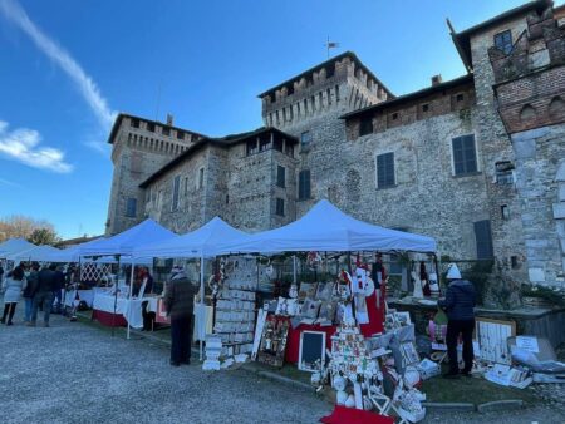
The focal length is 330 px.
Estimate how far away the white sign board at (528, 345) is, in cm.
495.3
